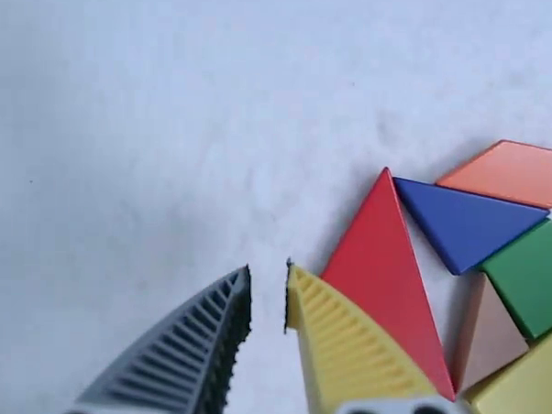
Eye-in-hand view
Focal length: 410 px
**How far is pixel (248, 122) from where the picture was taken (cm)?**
18.1 cm

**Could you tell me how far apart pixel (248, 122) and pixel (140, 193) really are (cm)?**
5.6 cm

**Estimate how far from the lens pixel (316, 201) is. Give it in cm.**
17.5 cm

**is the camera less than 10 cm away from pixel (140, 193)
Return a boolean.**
False

